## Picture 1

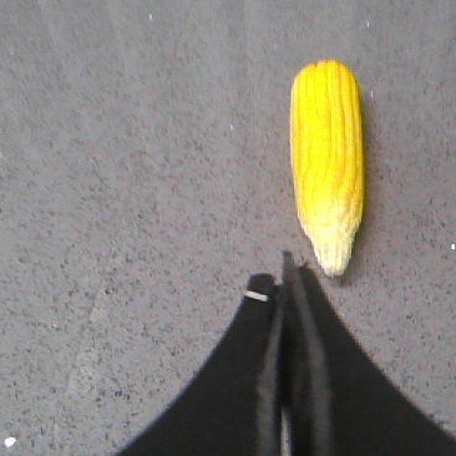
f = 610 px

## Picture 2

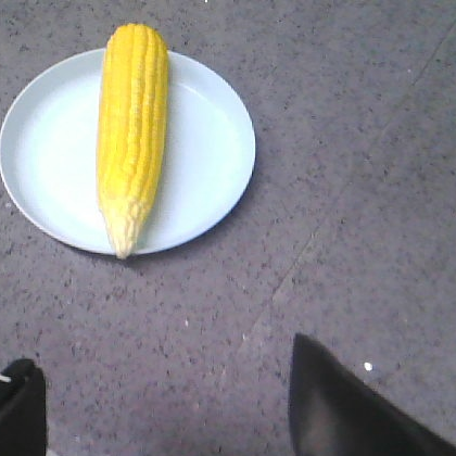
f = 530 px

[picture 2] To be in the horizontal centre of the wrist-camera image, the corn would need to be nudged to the right.
